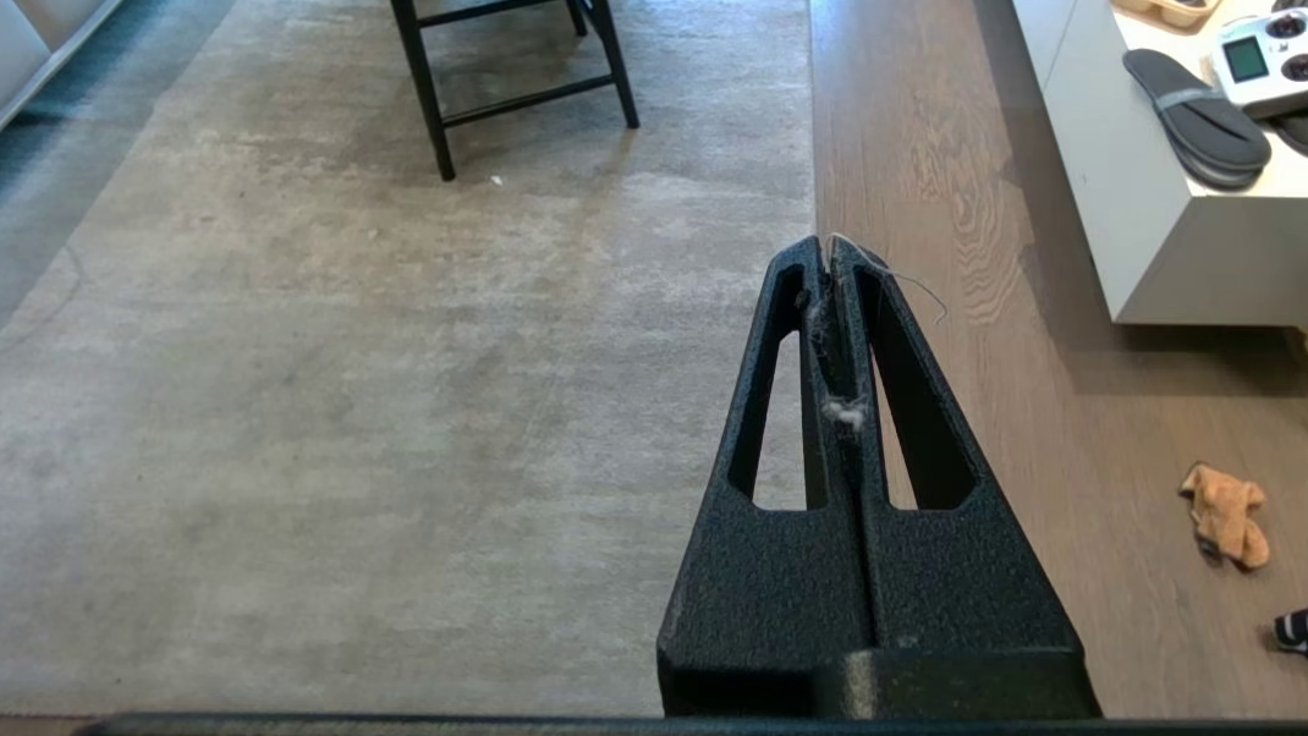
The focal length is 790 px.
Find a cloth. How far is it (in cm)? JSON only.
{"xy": [1226, 498], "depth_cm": 115.2}
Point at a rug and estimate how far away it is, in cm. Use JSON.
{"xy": [404, 345], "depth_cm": 138.4}
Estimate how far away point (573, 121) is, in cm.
173.0
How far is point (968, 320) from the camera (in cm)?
141.7
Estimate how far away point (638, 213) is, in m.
1.572
